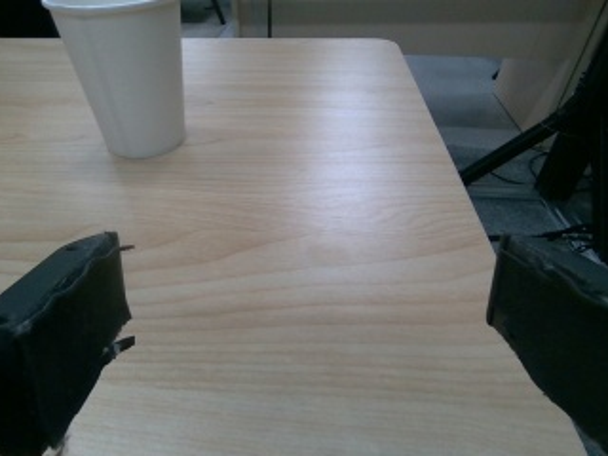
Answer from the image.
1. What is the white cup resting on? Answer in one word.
Table
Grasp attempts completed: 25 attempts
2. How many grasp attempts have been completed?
25 attempts
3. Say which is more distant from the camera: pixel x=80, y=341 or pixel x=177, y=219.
Pixel x=177, y=219 is further.
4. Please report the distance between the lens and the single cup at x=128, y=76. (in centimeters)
22.2 cm from the camera.
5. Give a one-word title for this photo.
Workspace
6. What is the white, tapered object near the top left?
It is a plain white cup.
